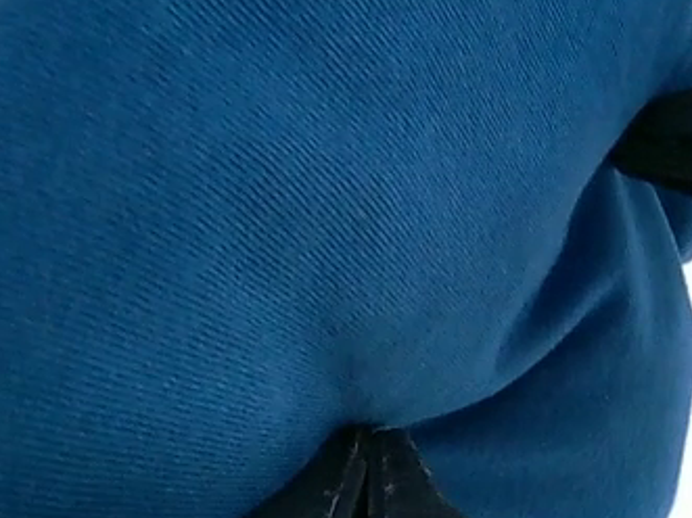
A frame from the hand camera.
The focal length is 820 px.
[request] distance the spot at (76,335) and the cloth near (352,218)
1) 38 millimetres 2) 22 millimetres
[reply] 1
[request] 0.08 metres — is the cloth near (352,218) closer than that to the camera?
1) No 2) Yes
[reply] 1
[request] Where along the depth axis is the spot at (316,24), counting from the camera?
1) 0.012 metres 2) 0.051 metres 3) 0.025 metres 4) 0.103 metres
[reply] 4
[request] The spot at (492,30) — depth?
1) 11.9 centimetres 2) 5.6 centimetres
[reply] 1
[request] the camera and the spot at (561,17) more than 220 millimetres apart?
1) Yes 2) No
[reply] 2
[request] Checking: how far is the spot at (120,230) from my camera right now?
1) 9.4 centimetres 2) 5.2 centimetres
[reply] 1
